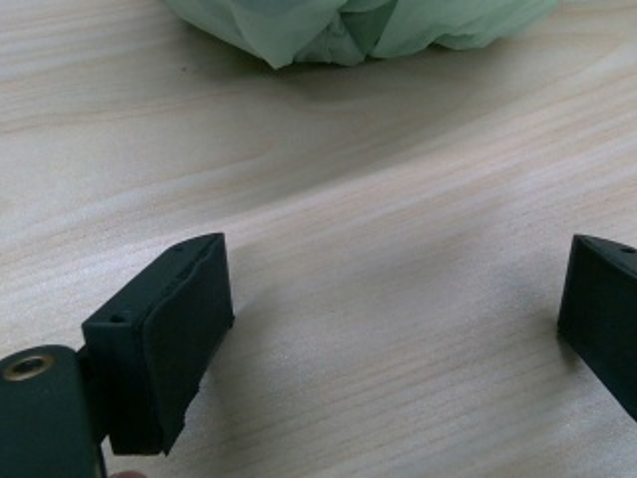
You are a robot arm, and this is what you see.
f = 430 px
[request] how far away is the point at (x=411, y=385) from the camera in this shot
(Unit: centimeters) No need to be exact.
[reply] I'd estimate 9 cm.
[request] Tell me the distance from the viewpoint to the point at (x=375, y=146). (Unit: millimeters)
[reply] Its depth is about 126 mm.
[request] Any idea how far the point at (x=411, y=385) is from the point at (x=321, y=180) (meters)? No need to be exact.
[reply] Roughly 0.06 m.
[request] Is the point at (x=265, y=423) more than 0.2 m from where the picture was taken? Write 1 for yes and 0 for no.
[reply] 0
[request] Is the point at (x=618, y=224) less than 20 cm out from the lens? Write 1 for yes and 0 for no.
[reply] 1
